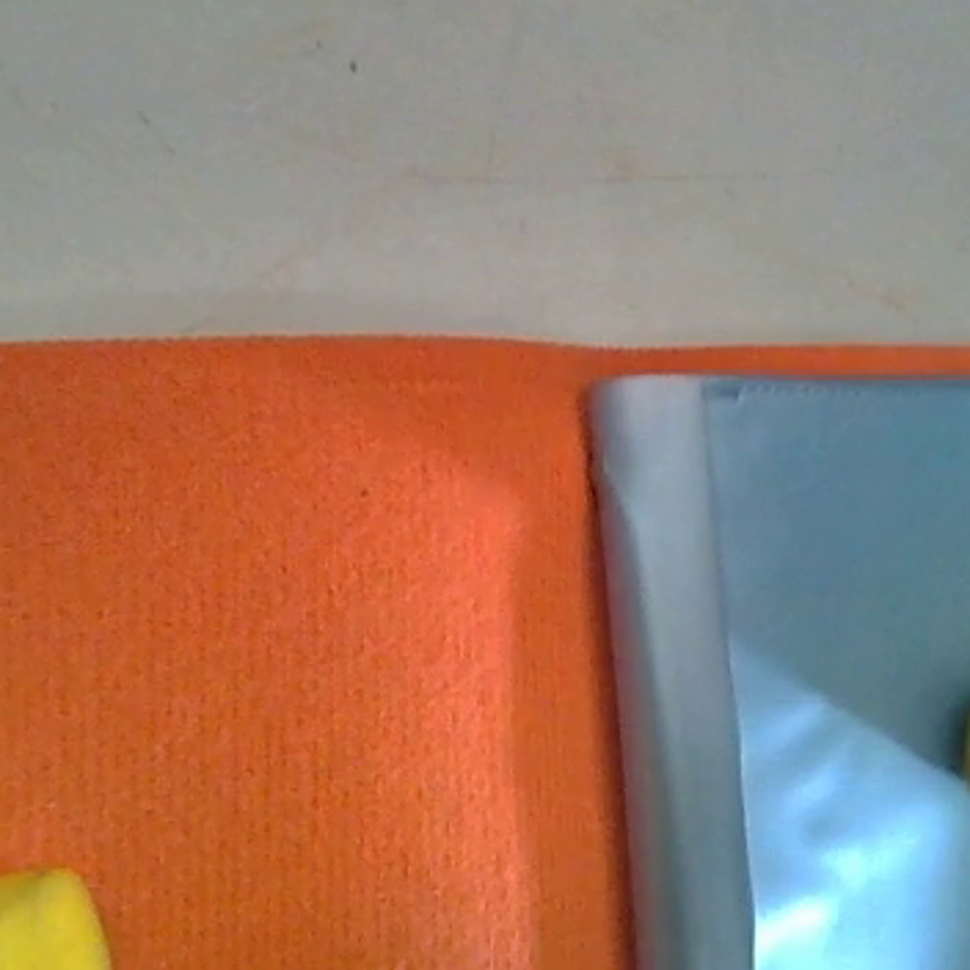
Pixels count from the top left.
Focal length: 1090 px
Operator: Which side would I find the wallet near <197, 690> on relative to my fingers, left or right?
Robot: left
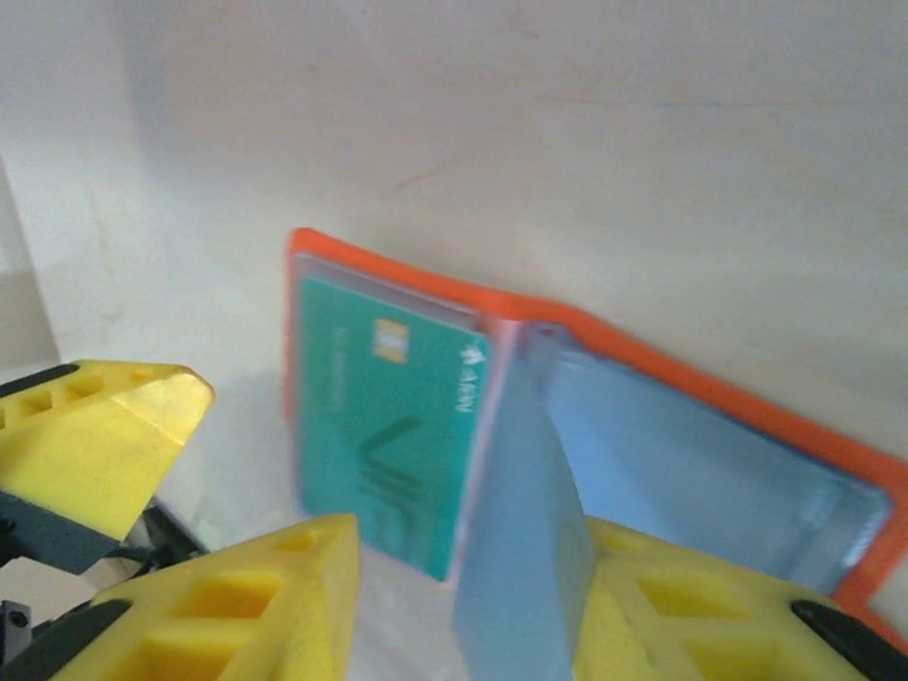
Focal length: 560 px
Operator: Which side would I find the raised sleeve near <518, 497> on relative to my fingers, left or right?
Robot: right
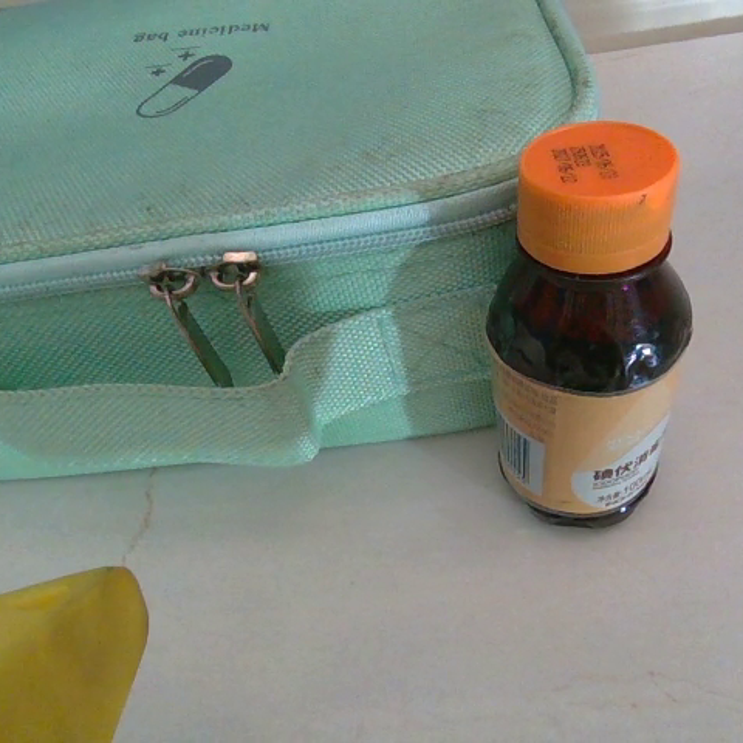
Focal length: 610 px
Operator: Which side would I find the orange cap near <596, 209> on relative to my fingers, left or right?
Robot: right
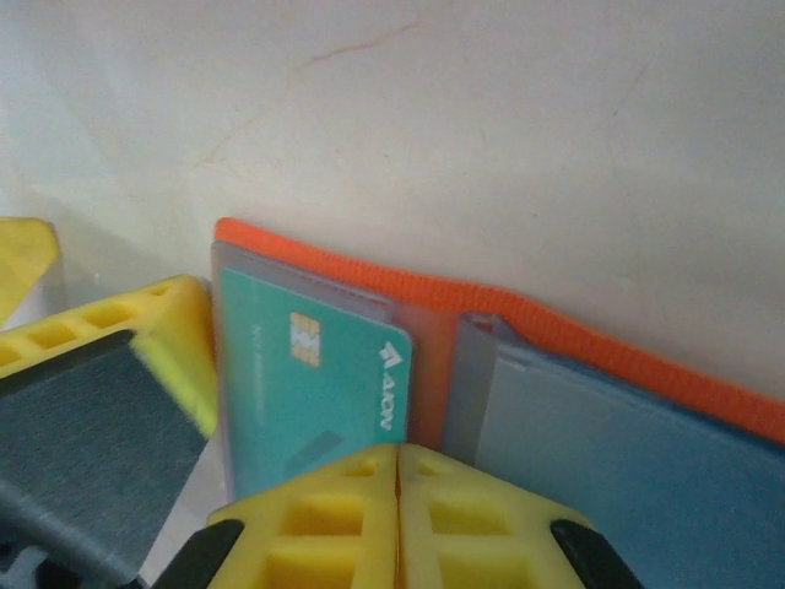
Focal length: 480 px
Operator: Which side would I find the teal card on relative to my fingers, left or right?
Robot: left
